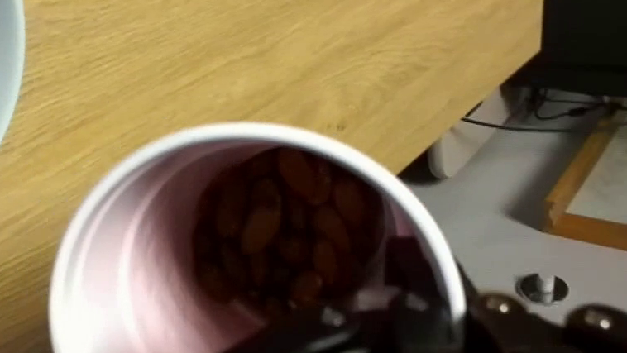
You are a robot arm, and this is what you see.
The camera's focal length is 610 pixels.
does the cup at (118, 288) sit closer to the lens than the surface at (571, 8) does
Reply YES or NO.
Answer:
YES
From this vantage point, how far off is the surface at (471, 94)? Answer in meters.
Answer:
0.753 meters
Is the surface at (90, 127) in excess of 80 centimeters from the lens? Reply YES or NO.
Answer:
NO
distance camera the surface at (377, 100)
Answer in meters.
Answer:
0.579 meters
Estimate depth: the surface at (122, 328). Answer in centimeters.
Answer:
16.5 centimeters
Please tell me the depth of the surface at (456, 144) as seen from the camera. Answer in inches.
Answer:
52.4 inches
